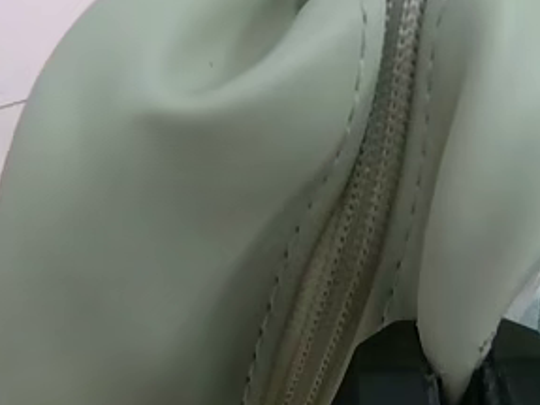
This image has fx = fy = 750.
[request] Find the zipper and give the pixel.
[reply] (335, 253)
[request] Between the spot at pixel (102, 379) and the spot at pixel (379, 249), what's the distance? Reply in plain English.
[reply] approx 3.9 centimetres
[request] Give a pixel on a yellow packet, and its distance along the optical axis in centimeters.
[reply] This image doesn't seem to have a yellow packet in it.
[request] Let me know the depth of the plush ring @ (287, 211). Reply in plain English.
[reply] I can't answer that: there isn't a plush ring in the photo.
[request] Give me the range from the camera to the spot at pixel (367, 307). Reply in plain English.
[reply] Depth: 9.4 centimetres.
